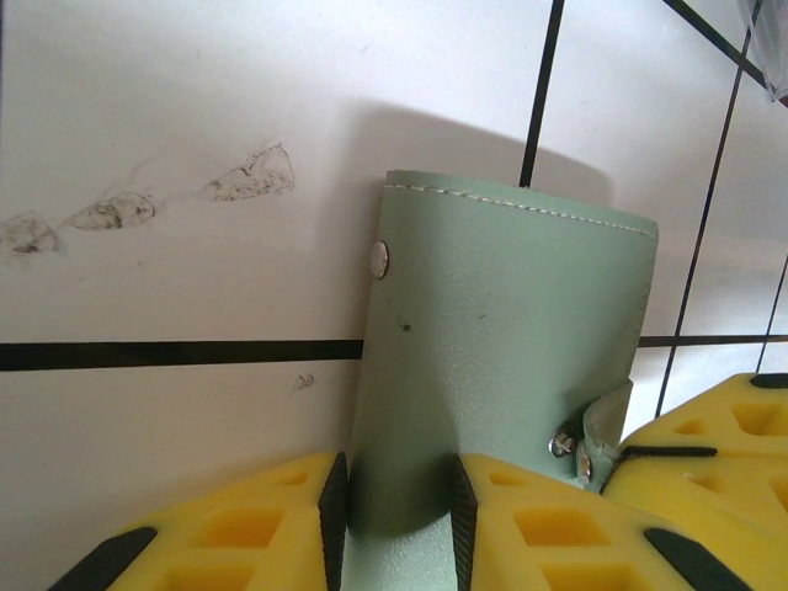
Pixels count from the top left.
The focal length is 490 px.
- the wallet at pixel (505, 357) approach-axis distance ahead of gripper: 10 millimetres
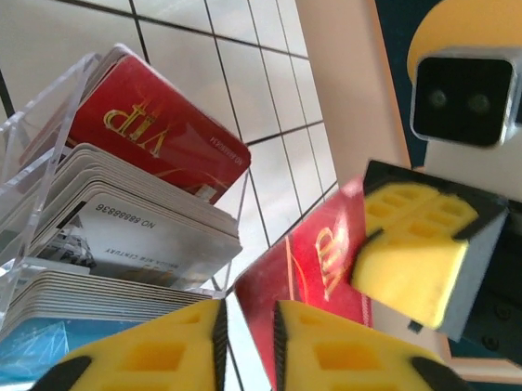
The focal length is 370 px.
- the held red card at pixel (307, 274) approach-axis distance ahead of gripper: 14 millimetres
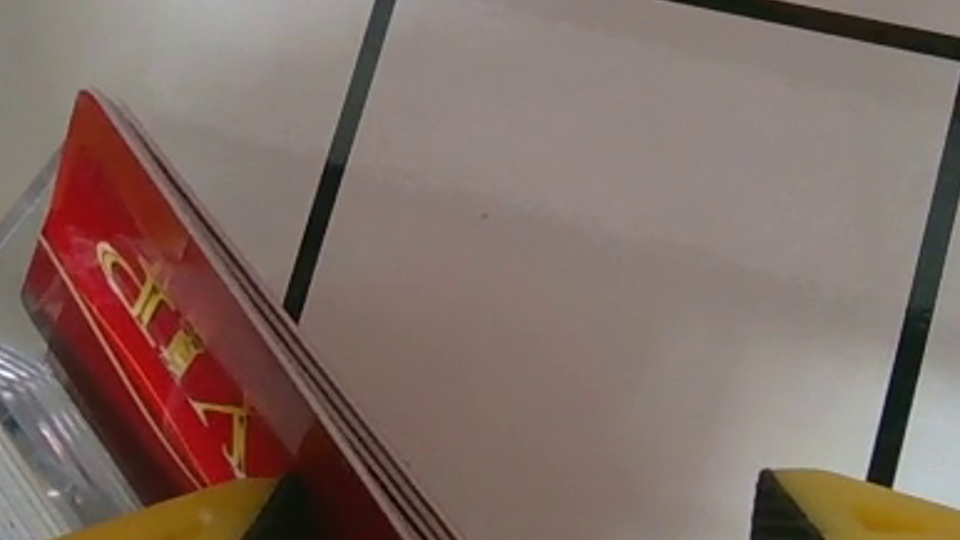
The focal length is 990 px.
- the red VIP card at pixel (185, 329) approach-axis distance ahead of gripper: 9 millimetres
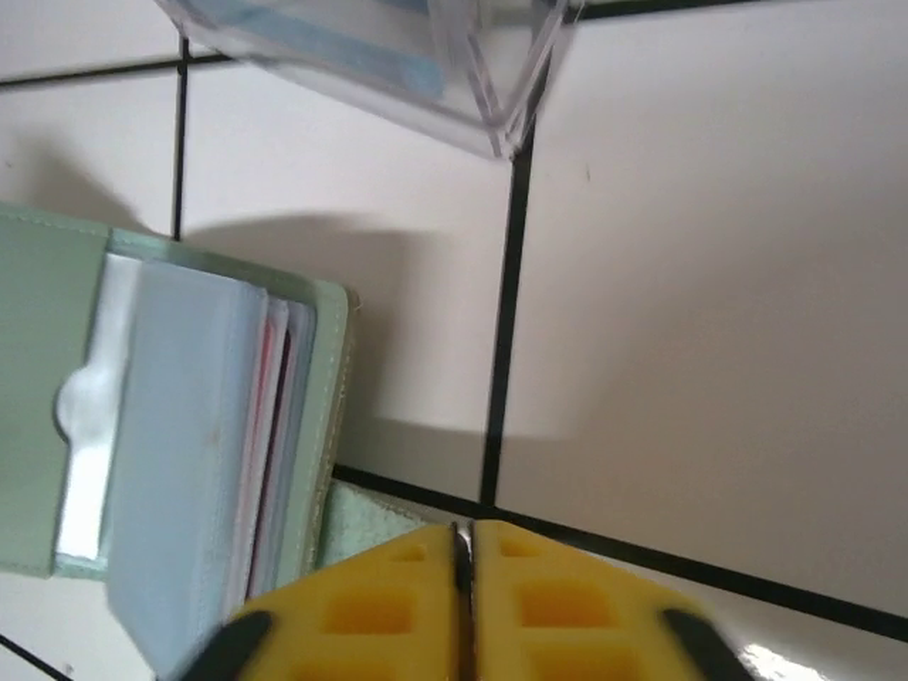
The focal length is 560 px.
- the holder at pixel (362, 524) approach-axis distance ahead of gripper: 26 millimetres
